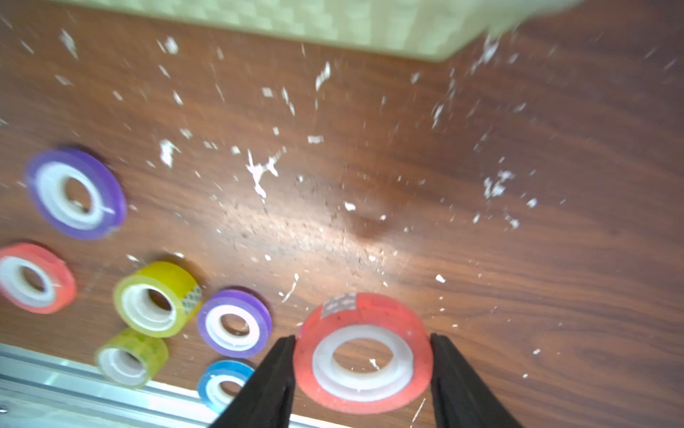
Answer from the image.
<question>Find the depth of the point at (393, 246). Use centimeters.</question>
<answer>16.6 centimeters or so.</answer>
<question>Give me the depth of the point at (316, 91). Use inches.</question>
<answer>Its depth is about 5.5 inches.</answer>
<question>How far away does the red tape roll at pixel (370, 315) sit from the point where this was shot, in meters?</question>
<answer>About 0.082 meters from the camera.</answer>
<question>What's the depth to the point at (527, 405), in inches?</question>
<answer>The depth is 8.0 inches.</answer>
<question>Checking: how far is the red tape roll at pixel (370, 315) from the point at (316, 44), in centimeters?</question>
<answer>Looks like 13.2 centimeters.</answer>
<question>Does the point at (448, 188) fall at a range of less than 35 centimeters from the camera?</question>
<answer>yes</answer>
